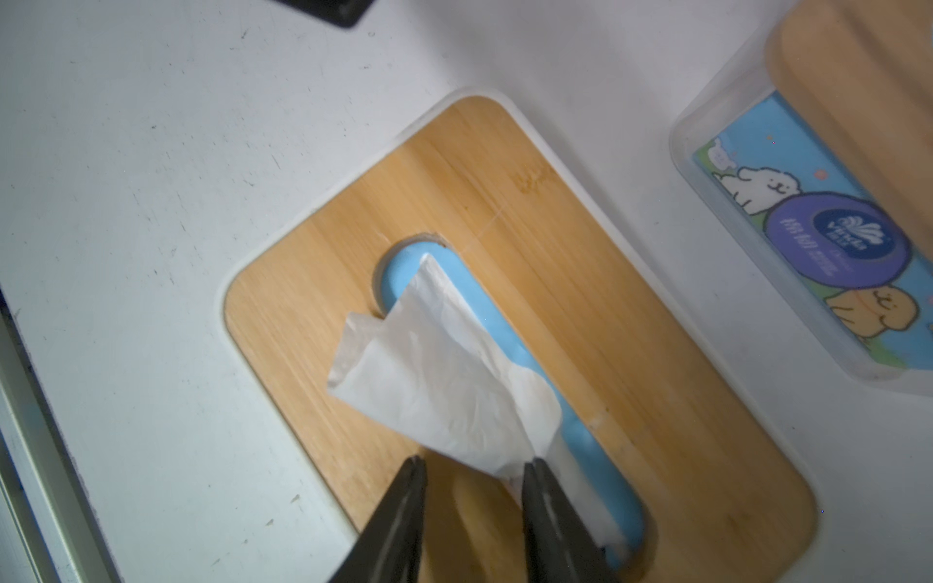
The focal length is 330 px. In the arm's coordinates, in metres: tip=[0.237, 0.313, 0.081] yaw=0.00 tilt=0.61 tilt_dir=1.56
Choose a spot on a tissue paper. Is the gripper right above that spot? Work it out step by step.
Tissue paper: pixel (444, 383)
Spot straight below the gripper: (470, 476)
Error right in the image ≈ -0.008 m
Error up in the image ≈ 0.026 m
Image right, in the arm's axes = (cos(yaw), sin(yaw)) = (cos(0.00), sin(0.00)) = (1.000, 0.000)
Image up, in the arm's axes = (-sin(yaw), cos(yaw)) = (0.000, 1.000)
Move = error right × image right + error up × image up = -0.008 × (1.000, 0.000) + 0.026 × (0.000, 1.000) = (-0.008, 0.026) m
Goal = tip + move = (0.237, 0.313) + (-0.008, 0.026) = (0.229, 0.339) m
Distance to move = √((-0.008)² + 0.026²) = 0.027 m
Lined up (within 0.02 m)? 0.027 ≥ 0.02, so no
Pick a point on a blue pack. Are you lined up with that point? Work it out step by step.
Blue pack: pixel (399, 275)
Spot straight below the gripper: (470, 476)
Error right in the image ≈ -0.025 m
Error up in the image ≈ 0.057 m
Image right, in the arm's axes = (cos(yaw), sin(yaw)) = (cos(0.00), sin(0.00)) = (1.000, 0.000)
Image up, in the arm's axes = (-sin(yaw), cos(yaw)) = (0.000, 1.000)
Move = error right × image right + error up × image up = -0.025 × (1.000, 0.000) + 0.057 × (0.000, 1.000) = (-0.025, 0.057) m
Goal = tip + move = (0.237, 0.313) + (-0.025, 0.057) = (0.212, 0.370) m
Distance to move = √((-0.025)² + 0.057²) = 0.062 m
Lined up (within 0.02 m)? 0.062 ≥ 0.02, so no
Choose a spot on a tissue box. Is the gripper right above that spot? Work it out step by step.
Tissue box: pixel (505, 192)
Spot straight below the gripper: (470, 476)
Error right in the image ≈ 0.011 m
Error up in the image ≈ 0.083 m
Image right, in the arm's axes = (cos(yaw), sin(yaw)) = (cos(0.00), sin(0.00)) = (1.000, 0.000)
Image up, in the arm's axes = (-sin(yaw), cos(yaw)) = (0.000, 1.000)
Move = error right × image right + error up × image up = 0.011 × (1.000, 0.000) + 0.083 × (0.000, 1.000) = (0.011, 0.083) m
Goal = tip + move = (0.237, 0.313) + (0.011, 0.083) = (0.248, 0.396) m
Distance to move = √(0.011² + 0.083²) = 0.084 m
Lined up (within 0.02 m)? 0.084 ≥ 0.02, so no
